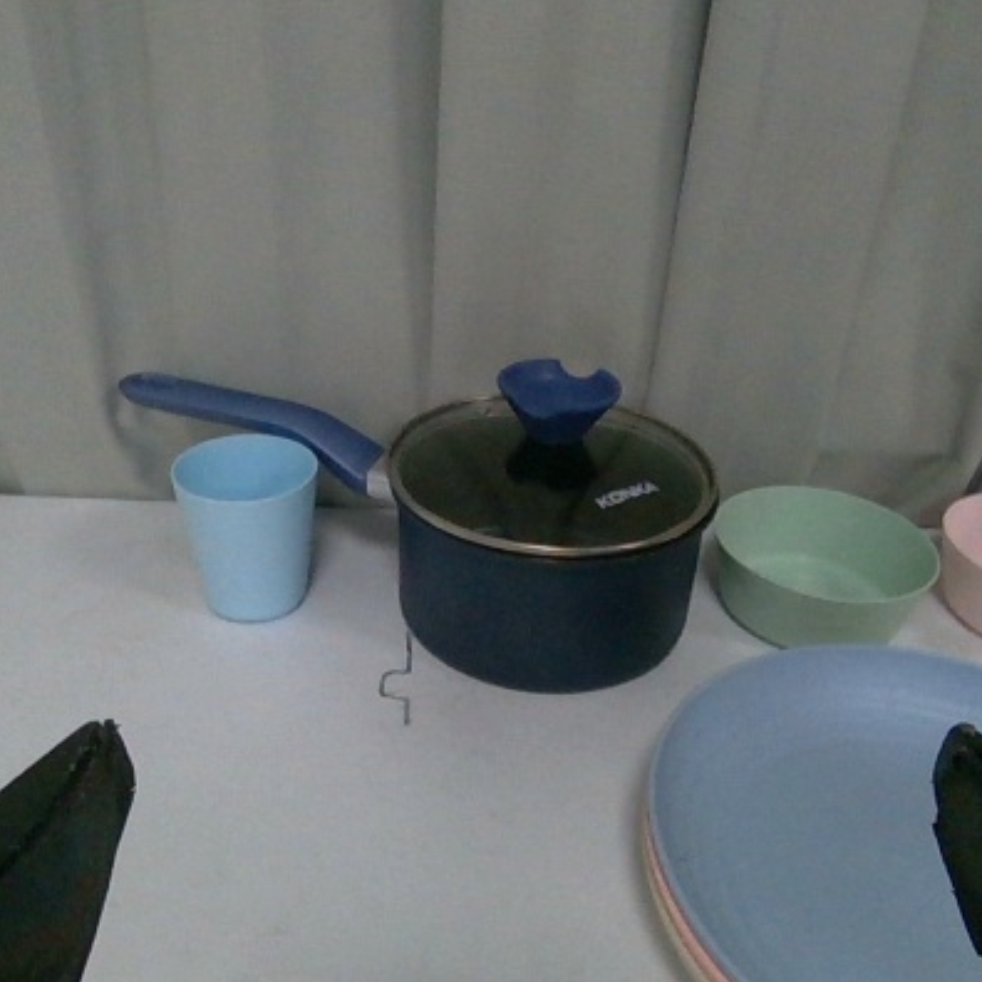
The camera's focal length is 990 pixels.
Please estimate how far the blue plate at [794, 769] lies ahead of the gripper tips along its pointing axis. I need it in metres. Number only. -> 0.247
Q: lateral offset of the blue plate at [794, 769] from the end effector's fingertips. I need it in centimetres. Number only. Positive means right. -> 15.7
